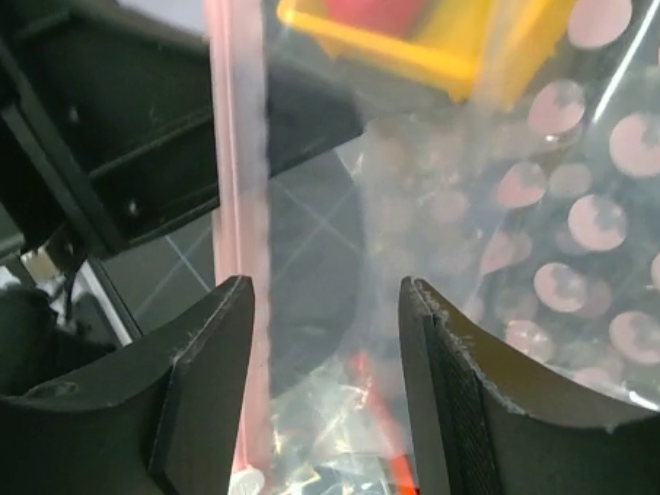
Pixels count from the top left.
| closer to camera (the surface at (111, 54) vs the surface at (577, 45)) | surface at (111, 54) |
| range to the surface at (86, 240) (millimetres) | 159 |
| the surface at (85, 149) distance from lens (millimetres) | 154 |
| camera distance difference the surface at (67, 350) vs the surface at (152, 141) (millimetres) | 303 |
